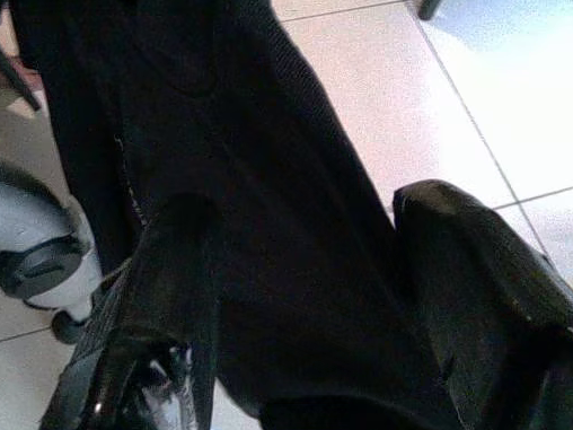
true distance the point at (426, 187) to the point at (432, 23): 108.8 cm
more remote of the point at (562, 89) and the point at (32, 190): the point at (562, 89)
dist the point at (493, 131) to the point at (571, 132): 15.6 cm
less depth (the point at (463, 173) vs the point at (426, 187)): the point at (426, 187)
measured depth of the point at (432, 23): 102.8 cm
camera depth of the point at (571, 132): 89.2 cm
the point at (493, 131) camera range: 89.6 cm
